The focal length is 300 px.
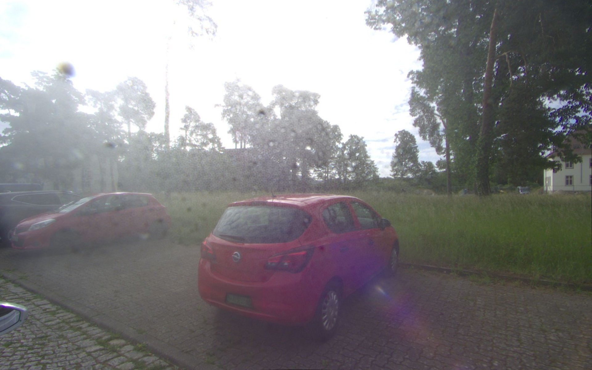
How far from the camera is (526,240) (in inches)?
222

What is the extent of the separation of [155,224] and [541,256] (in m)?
9.74

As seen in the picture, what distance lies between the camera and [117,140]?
7834cm

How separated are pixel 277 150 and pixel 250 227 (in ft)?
222

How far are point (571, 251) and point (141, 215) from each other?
1021 cm

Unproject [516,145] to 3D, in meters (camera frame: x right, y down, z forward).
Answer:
(12.37, -2.45, 17.00)

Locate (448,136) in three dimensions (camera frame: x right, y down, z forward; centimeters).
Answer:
(1288, -438, 2558)

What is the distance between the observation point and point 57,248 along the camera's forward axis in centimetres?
748

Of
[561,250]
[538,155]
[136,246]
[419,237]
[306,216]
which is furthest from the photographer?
[538,155]

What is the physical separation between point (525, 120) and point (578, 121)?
356 inches

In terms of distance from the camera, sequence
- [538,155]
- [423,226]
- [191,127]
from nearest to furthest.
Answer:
[423,226] < [538,155] < [191,127]

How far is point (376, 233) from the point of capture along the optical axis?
14.5 feet

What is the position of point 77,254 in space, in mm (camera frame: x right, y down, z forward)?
(-5407, 1512, 7467)

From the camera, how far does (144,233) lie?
30.7 feet

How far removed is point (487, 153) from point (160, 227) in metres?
21.3

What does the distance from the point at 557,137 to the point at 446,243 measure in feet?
65.6

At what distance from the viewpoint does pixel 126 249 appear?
7.94 m

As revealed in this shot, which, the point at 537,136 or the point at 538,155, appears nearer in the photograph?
the point at 537,136

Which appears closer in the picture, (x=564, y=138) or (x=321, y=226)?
(x=321, y=226)

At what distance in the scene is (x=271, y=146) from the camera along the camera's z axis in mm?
70987

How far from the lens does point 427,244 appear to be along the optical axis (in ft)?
20.7

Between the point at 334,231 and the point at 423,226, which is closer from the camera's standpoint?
the point at 334,231

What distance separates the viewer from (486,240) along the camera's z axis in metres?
5.82
